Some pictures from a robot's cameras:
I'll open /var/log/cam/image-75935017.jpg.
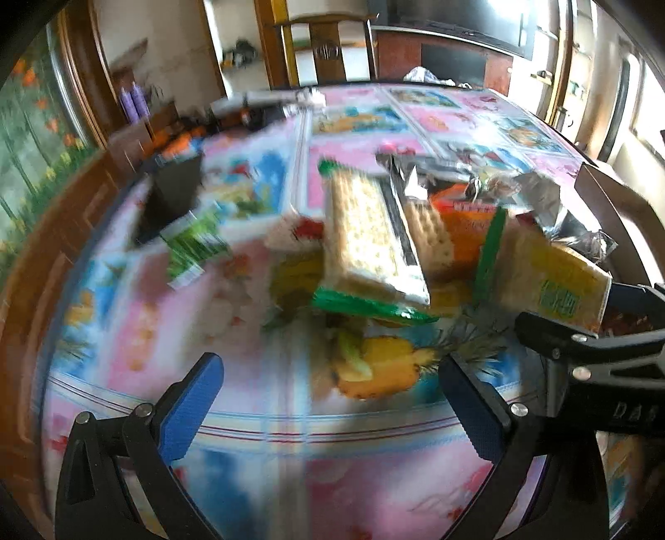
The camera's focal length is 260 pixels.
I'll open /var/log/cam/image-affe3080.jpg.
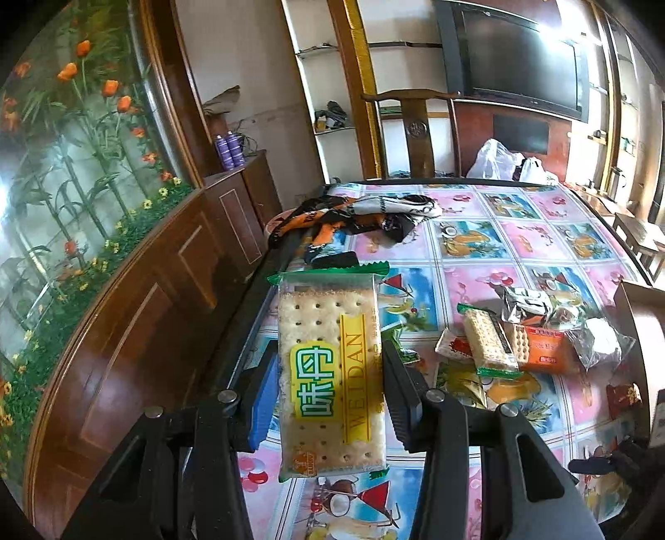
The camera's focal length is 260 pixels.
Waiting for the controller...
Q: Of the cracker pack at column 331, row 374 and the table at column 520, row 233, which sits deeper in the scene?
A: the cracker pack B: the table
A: B
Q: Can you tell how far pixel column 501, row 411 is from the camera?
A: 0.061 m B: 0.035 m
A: A
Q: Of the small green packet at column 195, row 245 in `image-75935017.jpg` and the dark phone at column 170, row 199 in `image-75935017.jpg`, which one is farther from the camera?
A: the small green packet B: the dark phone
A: B
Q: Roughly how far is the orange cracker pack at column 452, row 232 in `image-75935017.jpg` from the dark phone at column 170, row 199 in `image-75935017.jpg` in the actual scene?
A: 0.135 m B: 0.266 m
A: B
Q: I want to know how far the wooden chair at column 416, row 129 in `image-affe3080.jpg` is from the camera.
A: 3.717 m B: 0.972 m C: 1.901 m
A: B
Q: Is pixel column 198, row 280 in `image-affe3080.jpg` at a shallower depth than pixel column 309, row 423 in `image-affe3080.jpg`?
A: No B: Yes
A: A
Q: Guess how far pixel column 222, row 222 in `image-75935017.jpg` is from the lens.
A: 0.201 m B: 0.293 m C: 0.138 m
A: A
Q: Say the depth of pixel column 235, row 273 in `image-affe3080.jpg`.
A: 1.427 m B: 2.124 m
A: A
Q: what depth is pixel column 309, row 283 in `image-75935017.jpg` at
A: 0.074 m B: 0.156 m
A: B
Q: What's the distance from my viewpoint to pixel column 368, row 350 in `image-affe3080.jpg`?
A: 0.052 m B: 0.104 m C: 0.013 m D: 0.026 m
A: B
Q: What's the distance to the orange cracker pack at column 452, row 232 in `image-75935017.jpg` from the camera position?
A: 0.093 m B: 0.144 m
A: B
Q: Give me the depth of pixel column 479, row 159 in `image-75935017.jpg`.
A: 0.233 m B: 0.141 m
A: A
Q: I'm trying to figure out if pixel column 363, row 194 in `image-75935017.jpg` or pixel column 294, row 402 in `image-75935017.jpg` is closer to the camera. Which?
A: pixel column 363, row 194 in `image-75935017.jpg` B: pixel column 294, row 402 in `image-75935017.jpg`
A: B
